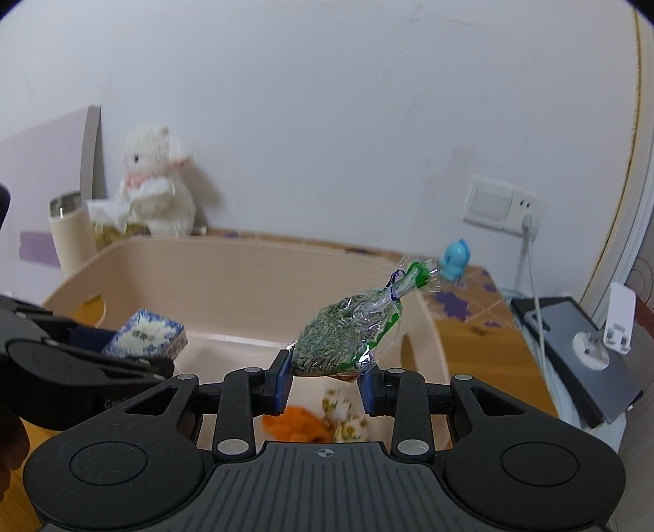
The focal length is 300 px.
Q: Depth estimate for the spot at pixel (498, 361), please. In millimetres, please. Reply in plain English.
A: The distance between the lens and the spot at pixel (498, 361) is 338mm.
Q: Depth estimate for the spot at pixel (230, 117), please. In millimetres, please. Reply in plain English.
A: The distance between the lens and the spot at pixel (230, 117) is 465mm.
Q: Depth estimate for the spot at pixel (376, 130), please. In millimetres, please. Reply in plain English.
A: The distance between the lens and the spot at pixel (376, 130) is 457mm.
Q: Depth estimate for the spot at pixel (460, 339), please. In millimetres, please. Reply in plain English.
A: The distance between the lens and the spot at pixel (460, 339) is 369mm.
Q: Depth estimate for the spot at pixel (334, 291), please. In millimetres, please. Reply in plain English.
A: The distance between the lens and the spot at pixel (334, 291) is 289mm.
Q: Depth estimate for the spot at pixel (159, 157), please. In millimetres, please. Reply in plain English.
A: The distance between the lens and the spot at pixel (159, 157) is 422mm.
